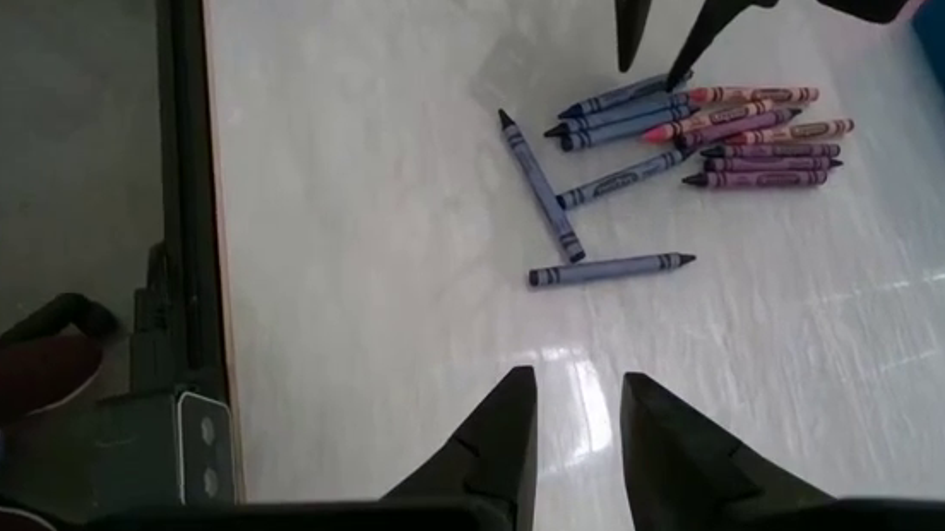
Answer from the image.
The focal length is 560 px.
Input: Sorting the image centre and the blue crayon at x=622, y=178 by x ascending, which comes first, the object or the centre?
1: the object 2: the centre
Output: 2
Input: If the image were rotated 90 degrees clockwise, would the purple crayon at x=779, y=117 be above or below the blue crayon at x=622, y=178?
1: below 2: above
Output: 1
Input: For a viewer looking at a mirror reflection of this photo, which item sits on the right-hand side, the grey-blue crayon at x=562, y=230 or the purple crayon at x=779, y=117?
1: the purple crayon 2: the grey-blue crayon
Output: 2
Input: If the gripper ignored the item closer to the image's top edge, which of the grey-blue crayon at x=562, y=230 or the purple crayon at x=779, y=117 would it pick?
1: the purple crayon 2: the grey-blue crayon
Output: 2
